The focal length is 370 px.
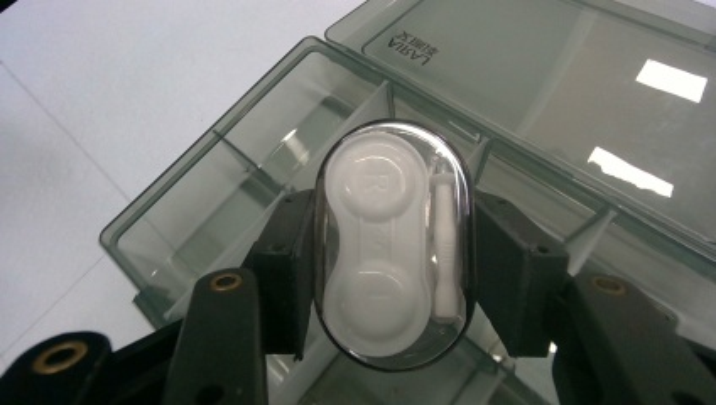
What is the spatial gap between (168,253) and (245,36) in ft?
0.477

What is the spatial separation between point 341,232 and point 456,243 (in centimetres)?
2.7

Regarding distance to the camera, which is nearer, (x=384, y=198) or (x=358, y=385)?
(x=384, y=198)

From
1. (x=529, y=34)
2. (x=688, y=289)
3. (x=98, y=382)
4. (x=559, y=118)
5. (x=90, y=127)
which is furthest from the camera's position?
(x=90, y=127)

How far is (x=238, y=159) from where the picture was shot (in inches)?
7.94

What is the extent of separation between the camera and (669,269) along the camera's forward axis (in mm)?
147

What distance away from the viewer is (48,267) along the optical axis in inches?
7.63

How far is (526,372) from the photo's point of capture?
0.142 m

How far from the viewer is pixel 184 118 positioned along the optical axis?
0.218 m

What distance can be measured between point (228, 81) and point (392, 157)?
181 mm

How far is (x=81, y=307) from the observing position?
182mm

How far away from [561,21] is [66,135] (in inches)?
11.90

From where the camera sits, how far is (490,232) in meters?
0.082

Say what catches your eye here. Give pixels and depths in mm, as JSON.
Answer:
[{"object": "slim white stick", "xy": [444, 245], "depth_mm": 83}, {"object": "grey organizer box", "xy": [210, 203], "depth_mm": 194}]

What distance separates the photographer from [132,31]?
256 millimetres

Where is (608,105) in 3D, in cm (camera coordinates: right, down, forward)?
(12.4, -4.8, 18.0)

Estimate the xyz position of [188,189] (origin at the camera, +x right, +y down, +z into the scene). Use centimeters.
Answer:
(-9.2, -0.7, 19.9)

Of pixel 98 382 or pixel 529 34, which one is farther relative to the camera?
pixel 529 34
